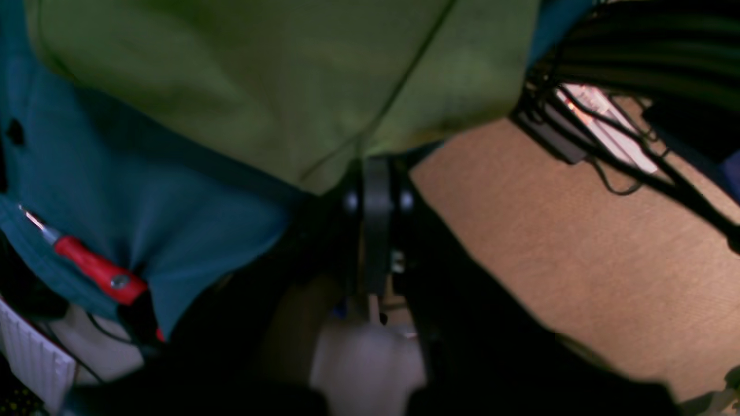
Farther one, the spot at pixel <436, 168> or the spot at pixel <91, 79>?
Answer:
spot at pixel <436, 168>
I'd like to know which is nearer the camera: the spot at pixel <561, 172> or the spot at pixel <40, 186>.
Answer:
spot at pixel <40, 186>
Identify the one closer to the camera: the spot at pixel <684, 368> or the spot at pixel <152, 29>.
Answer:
spot at pixel <152, 29>
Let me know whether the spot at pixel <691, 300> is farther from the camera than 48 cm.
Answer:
yes
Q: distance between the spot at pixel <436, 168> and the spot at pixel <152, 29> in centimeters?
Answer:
85.0
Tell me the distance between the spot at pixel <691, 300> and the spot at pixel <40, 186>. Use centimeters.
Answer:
135.6
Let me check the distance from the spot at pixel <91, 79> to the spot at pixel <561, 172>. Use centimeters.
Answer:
94.0
